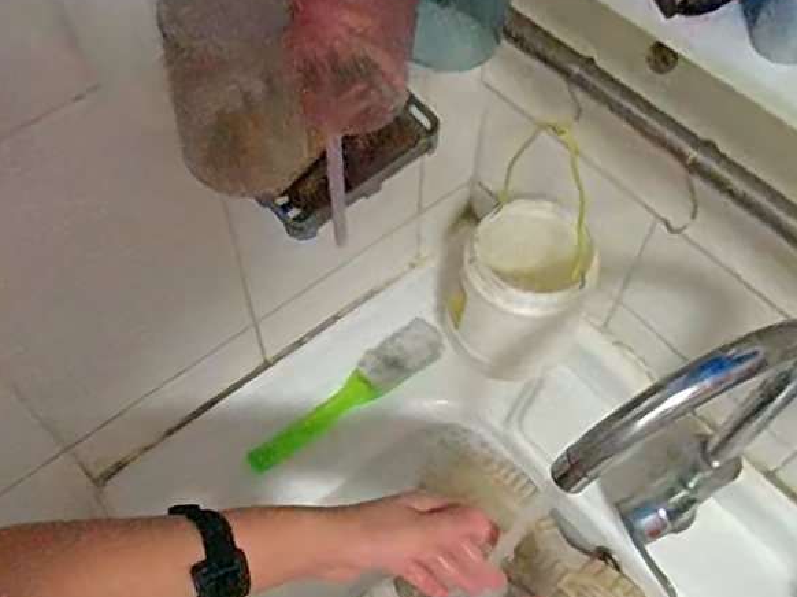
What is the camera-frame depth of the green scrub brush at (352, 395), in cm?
80.7
